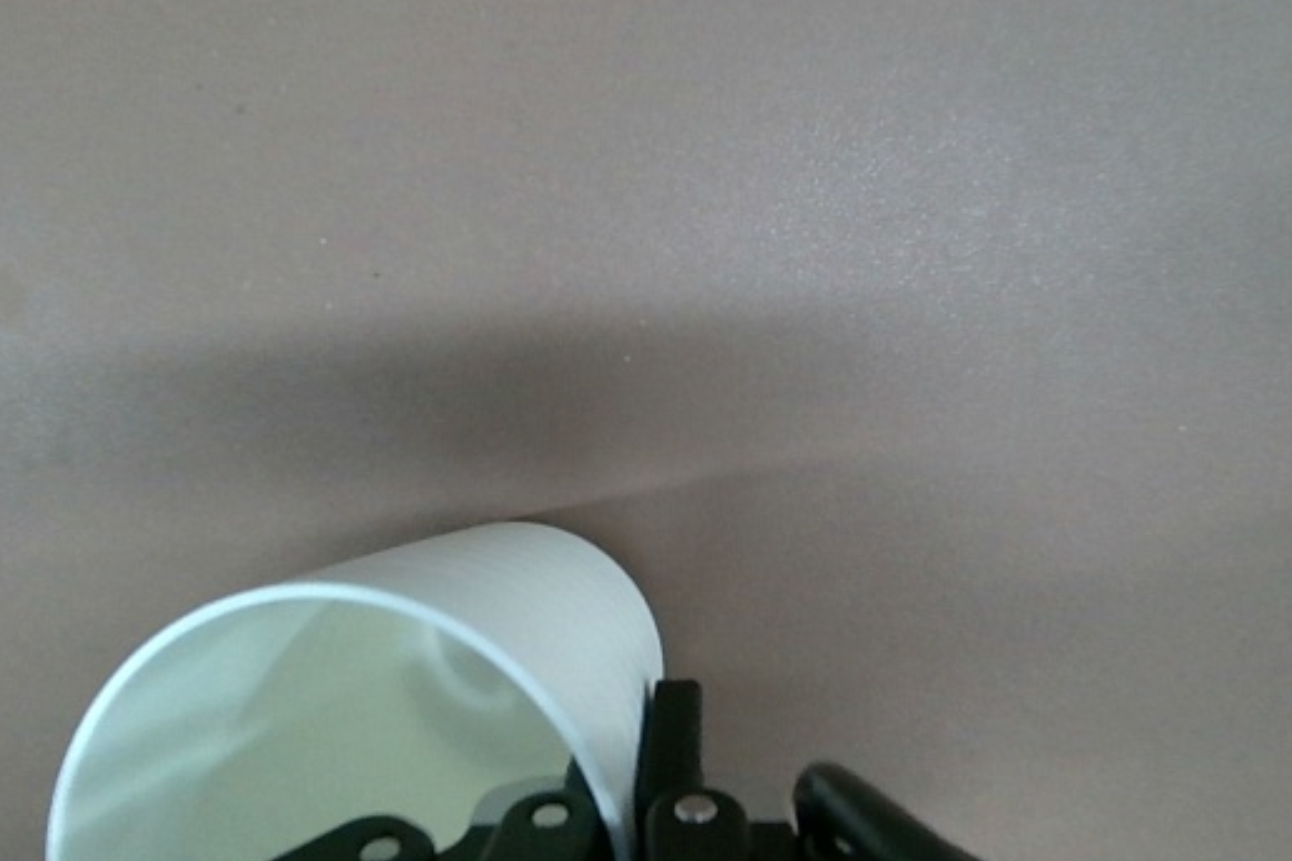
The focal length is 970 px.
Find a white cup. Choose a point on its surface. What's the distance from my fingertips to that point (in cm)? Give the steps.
Where the fingertips would meet: pixel (636, 731), depth ≈ 16.4 cm
White cup: pixel (407, 681), depth ≈ 19.8 cm
Forward = object depth − fingertip depth = 19.8 − 16.4 = 3.4 cm
Right of the fingertips ≈ -4.9 cm
Down from the fingertips ≈ 0.2 cm
Straight-line distance = √(forward² + right² + down²) = √(3.4² + (-4.9)² + 0.2²) = 6.0 cm
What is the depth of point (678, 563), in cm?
19.5
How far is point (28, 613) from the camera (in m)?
0.199
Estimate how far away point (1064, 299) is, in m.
0.189
